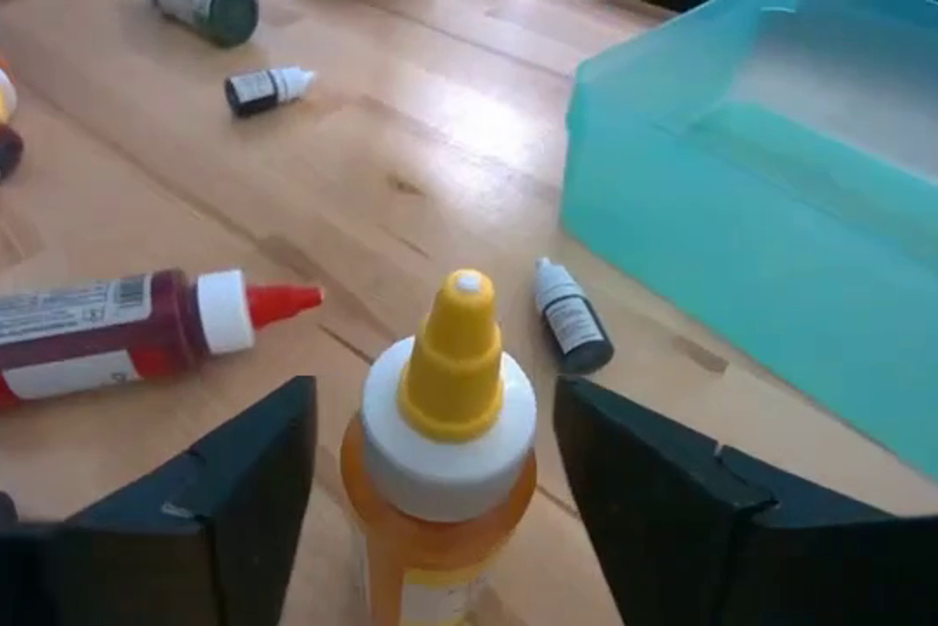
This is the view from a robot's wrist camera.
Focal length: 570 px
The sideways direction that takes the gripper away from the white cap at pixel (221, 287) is right.
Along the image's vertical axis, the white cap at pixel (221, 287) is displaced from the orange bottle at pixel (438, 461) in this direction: up.
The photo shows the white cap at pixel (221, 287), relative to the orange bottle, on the left.
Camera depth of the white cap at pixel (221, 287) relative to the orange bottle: farther.
